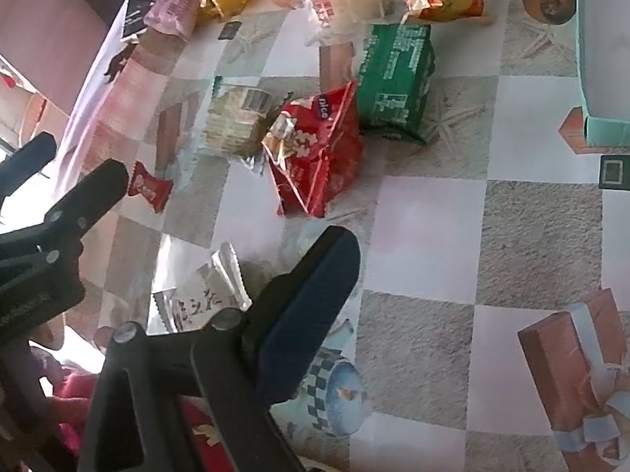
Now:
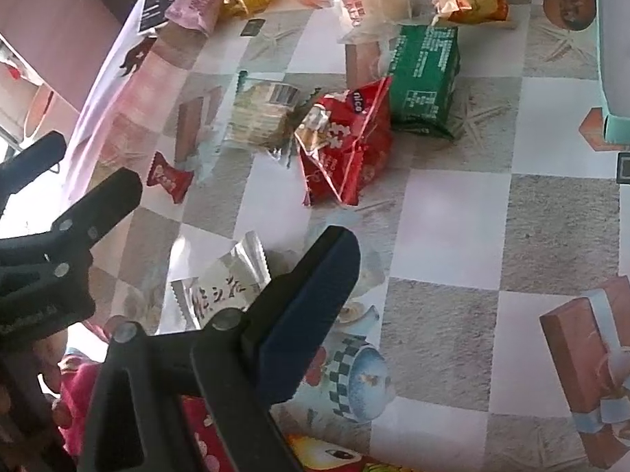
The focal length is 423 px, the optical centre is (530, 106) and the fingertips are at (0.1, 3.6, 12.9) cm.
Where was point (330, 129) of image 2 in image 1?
[296, 137]
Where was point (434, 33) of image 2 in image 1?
[406, 32]
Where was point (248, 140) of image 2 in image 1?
[222, 148]
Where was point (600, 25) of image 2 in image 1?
[581, 19]
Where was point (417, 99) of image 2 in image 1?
[387, 102]
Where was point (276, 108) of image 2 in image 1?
[248, 114]
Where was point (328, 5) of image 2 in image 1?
[300, 6]
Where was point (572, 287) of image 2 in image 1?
[551, 300]
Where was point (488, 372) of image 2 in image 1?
[465, 389]
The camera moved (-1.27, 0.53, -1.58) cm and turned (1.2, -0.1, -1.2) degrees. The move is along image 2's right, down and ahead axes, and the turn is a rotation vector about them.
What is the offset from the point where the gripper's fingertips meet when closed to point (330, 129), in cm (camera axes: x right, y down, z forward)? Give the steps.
Same point in image 1: (296, 137)
Lens distortion: too large to triangulate
Depth by eye ~ 20.7 cm
Right of the camera ~ -10.7 cm
Down from the camera ~ 1.2 cm
From the fingertips = (right, down, depth) - fingertips = (-10.7, 1.2, 20.7) - (0.1, 3.6, 12.9) = (-10.8, -2.4, 7.8) cm
Between the fingers? no
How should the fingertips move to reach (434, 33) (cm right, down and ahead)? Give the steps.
Same point in image 1: (406, 32)
Lens distortion: too large to triangulate
Depth by eye ~ 26.5 cm
Right of the camera ~ -6.2 cm
Down from the camera ~ -4.7 cm
From the fingertips = (right, down, depth) - fingertips = (-6.2, -4.7, 26.5) - (0.1, 3.6, 12.9) = (-6.3, -8.3, 13.6) cm
Between the fingers? no
